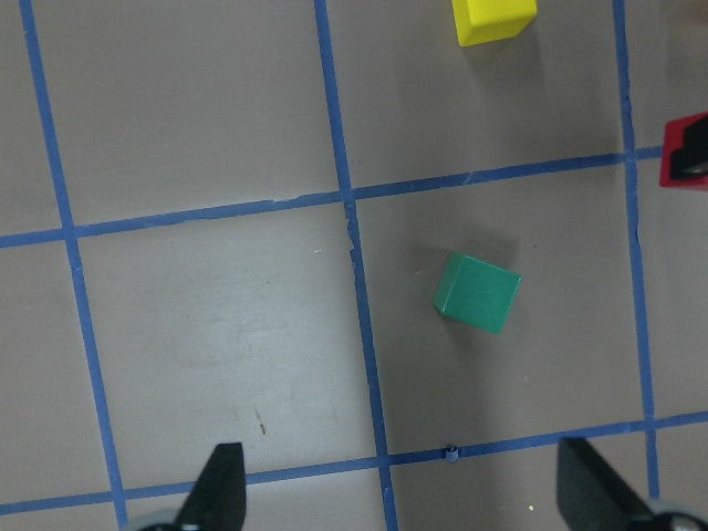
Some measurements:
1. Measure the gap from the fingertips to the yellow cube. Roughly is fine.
330mm
